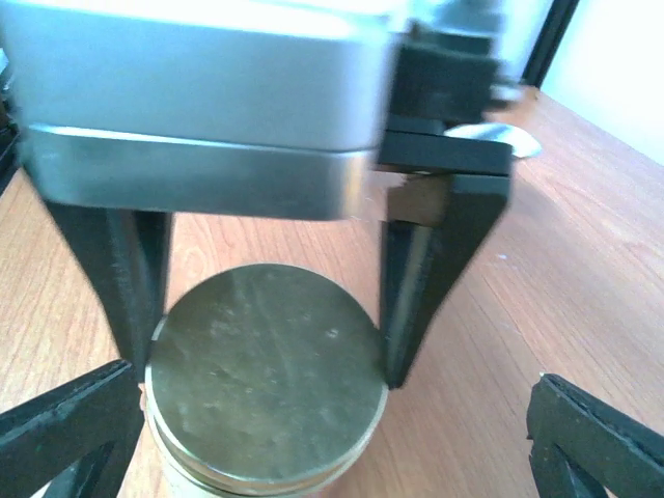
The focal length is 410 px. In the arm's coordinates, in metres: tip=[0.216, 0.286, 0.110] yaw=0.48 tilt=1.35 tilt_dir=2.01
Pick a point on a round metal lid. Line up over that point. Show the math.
Round metal lid: pixel (266, 386)
Going straight down, the gripper lands at: (318, 461)
Offset right in the image ≈ -0.018 m
Offset up in the image ≈ 0.021 m
Image right, in the arm's axes = (cos(yaw), sin(yaw)) = (cos(0.48), sin(0.48)) = (0.887, 0.462)
Image up, in the arm's axes = (-sin(yaw), cos(yaw)) = (-0.462, 0.887)
Move = offset right × image right + offset up × image up = -0.018 × (0.887, 0.462) + 0.021 × (-0.462, 0.887) = (-0.026, 0.010) m
Goal = tip + move = (0.216, 0.286) + (-0.026, 0.010) = (0.190, 0.296) m
Length of the move = √((-0.026)² + 0.010²) = 0.028 m
Lined up already (within 0.02 m)? 0.028 ≥ 0.02, so no
